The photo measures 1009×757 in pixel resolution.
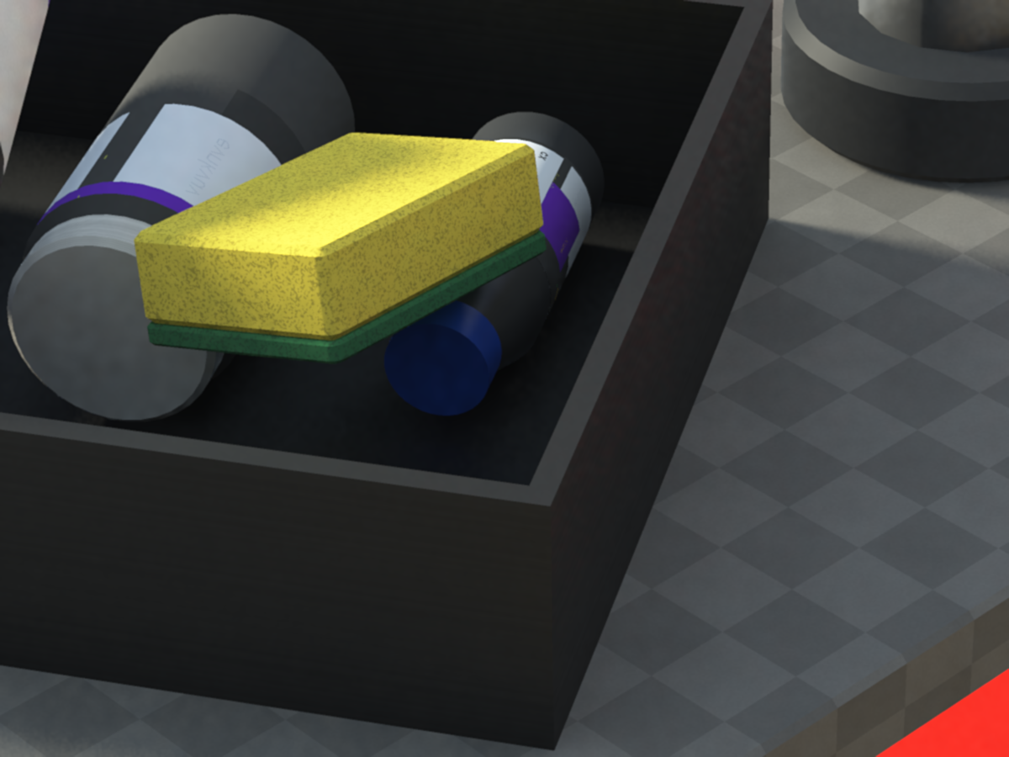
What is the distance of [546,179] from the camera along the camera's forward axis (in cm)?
113.0

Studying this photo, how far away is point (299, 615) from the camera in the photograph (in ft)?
3.215

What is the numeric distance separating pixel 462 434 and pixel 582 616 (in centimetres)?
11.2

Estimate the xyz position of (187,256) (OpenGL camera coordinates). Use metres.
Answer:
(-0.082, 0.031, -1.021)

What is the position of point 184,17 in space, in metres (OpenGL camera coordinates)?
(-0.097, 0.110, -1.197)

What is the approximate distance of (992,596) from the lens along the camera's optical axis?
40.62 inches

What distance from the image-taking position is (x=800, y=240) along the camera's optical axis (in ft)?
3.868

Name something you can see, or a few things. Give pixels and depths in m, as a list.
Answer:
- jar [146,174]: 1.085 m

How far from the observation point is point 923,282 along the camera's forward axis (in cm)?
115.9

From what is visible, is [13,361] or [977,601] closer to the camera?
[977,601]

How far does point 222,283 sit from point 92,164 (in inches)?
3.90

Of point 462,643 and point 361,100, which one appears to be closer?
point 462,643

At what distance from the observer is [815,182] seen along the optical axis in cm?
120.7

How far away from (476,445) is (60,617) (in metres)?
0.143

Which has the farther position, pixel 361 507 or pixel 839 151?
pixel 839 151

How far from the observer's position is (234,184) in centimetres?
109.7

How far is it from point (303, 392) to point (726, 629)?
0.158 metres

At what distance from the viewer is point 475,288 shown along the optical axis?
3.451 feet
